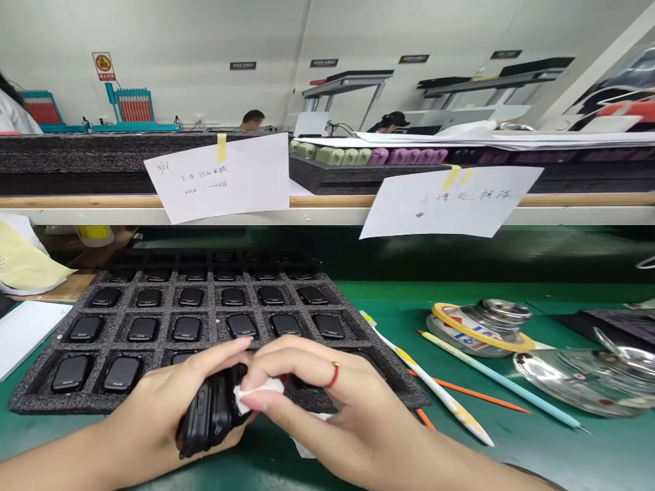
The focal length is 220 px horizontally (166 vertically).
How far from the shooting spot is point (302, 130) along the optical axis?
2264mm

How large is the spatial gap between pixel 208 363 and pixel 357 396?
3.48 inches

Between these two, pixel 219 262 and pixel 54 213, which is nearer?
pixel 54 213

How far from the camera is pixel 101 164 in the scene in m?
0.145

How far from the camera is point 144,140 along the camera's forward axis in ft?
0.510

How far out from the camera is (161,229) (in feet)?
1.798

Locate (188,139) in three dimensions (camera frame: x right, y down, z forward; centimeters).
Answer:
(-11.5, -13.5, 17.6)

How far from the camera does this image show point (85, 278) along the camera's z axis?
0.265 meters

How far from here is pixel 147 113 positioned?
1.814m

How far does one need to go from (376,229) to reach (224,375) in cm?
27.0

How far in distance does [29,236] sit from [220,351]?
0.306m

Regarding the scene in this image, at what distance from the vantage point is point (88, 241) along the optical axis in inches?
12.53

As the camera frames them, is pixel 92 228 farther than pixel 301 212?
Yes

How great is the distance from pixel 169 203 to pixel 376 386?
25.1cm

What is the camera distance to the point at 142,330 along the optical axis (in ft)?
0.726

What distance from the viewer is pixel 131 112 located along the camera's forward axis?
1734 millimetres

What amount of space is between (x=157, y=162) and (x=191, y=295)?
26.8 centimetres

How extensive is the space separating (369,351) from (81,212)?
0.434m

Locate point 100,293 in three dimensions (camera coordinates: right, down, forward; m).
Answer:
(-0.339, 0.109, 0.239)

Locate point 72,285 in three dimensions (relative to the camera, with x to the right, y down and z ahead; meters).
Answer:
(-0.427, 0.101, 0.241)
